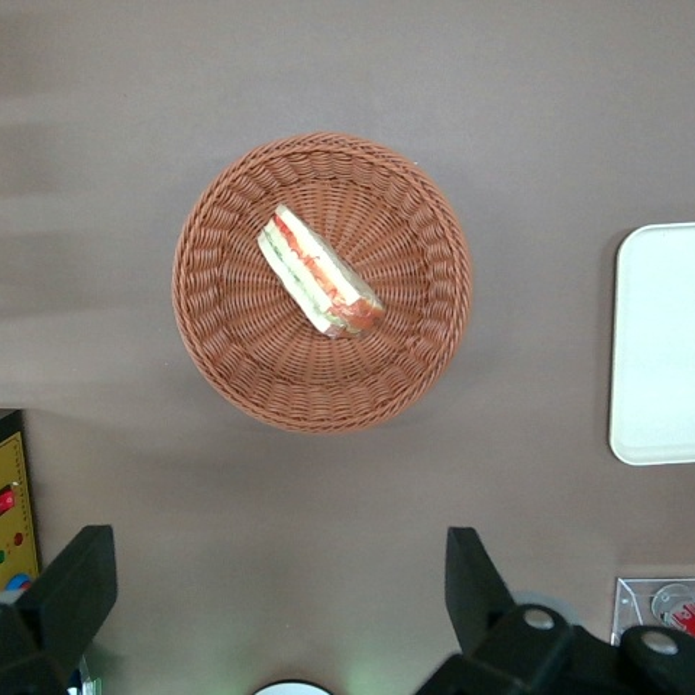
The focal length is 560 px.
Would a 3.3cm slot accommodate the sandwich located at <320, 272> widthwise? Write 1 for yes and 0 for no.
0

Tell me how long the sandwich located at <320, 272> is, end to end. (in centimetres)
~14.2cm

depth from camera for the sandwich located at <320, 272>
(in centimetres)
~49.7cm

